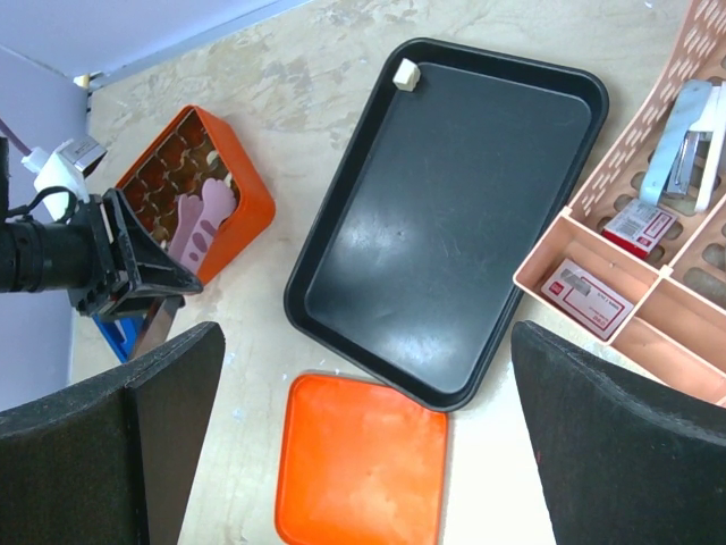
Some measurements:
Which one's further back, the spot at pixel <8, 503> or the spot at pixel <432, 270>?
the spot at pixel <432, 270>
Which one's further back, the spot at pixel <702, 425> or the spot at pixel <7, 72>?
the spot at pixel <7, 72>
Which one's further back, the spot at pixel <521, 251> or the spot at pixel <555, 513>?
the spot at pixel <521, 251>
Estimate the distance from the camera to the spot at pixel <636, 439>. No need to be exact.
8 centimeters
